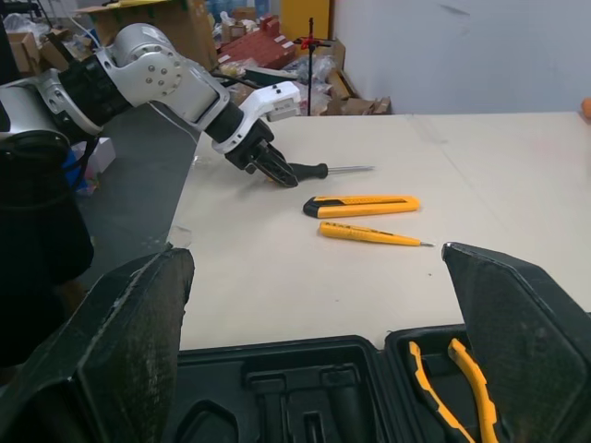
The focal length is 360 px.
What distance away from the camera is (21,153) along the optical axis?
1.008ft

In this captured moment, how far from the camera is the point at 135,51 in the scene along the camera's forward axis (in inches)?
13.02

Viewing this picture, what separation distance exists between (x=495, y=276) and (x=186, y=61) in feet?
1.220

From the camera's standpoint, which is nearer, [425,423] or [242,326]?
[425,423]

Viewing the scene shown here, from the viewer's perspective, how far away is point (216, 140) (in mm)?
436

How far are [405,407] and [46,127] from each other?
0.370 meters

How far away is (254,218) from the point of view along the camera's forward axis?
1.386ft

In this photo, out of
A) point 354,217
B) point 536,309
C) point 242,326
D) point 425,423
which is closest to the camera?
point 536,309

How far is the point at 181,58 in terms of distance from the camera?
36.0cm

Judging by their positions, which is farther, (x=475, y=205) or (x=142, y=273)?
(x=475, y=205)

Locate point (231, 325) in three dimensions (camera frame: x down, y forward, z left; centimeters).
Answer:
(8.6, 30.7, 5.4)

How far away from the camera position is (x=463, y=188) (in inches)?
19.00

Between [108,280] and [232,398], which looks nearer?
[108,280]

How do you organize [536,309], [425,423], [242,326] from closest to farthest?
[536,309], [425,423], [242,326]

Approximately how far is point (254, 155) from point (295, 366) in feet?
0.853

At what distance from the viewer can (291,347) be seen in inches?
10.70

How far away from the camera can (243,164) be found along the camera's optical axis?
450 millimetres

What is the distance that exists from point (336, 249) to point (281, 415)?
0.183 m

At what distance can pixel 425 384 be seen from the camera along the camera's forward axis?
0.244 meters

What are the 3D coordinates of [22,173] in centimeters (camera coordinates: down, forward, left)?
(-4.4, 32.1, 24.3)

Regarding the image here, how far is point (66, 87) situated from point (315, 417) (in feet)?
1.154

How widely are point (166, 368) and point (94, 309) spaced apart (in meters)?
0.023

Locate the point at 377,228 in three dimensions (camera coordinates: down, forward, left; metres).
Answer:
(0.005, 0.414, -0.093)
